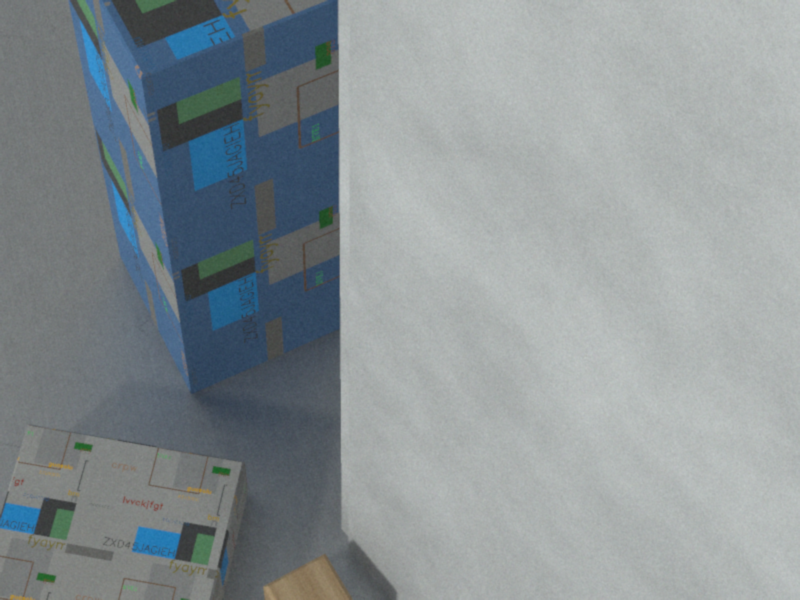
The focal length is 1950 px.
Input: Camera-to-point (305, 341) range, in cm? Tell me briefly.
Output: Around 75.6 cm.
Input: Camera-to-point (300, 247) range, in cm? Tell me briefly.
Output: Around 69.2 cm.
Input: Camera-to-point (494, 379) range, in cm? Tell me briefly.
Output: Around 49.6 cm.
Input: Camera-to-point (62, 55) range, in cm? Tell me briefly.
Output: Around 82.2 cm.
